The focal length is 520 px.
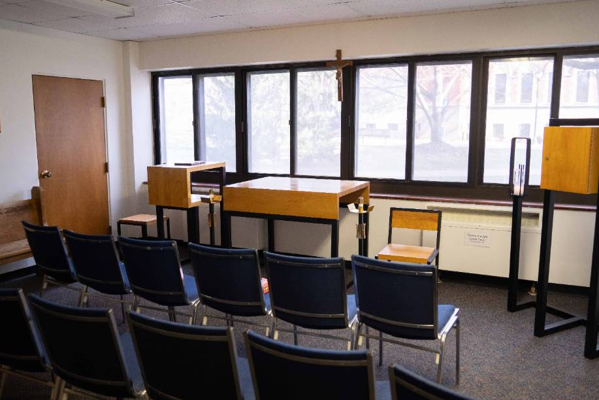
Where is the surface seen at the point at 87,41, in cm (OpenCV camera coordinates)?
(-255, -190, 626)

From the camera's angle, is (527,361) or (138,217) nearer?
(527,361)

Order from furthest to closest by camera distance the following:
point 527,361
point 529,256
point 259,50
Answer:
point 259,50 → point 529,256 → point 527,361

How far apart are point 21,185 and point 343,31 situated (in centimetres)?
385

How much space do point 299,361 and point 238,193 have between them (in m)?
3.23

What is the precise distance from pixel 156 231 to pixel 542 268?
4.93 m

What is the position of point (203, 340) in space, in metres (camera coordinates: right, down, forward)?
(-0.36, 0.53, 1.96)

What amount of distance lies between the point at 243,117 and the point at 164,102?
1.39m

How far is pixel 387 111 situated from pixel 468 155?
1.00 metres

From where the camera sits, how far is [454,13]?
509 centimetres

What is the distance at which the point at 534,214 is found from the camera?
198 inches

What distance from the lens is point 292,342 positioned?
3.84 m

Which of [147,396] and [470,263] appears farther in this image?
[470,263]

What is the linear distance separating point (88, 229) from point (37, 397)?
11.9ft

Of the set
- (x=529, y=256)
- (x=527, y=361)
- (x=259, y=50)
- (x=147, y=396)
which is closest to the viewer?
(x=147, y=396)

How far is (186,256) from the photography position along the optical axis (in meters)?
6.33

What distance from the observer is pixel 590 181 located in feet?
11.4

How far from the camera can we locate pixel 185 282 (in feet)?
12.1

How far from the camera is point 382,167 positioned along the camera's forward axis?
5.86m

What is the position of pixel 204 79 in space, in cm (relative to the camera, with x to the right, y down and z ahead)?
(-125, -158, 681)

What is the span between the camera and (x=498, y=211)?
515 cm

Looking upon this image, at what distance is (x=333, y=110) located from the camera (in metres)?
6.01
